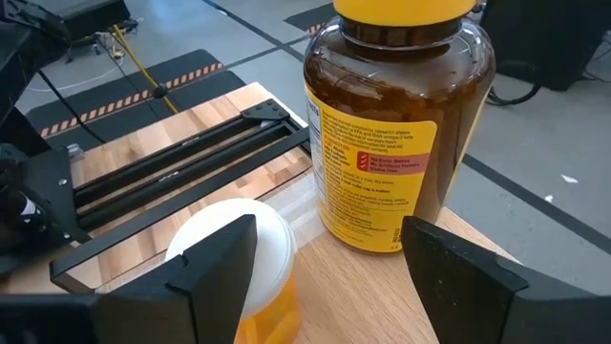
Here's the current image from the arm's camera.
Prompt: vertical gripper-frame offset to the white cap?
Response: 0.6 centimetres down

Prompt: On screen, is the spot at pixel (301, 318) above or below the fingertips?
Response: below

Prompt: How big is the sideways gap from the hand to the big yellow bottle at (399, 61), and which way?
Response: 2.0 centimetres to the right

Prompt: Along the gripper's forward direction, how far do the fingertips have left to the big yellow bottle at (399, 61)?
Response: 1.0 centimetres

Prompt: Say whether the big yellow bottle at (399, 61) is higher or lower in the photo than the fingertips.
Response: higher

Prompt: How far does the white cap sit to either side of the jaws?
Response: 2.0 centimetres to the left

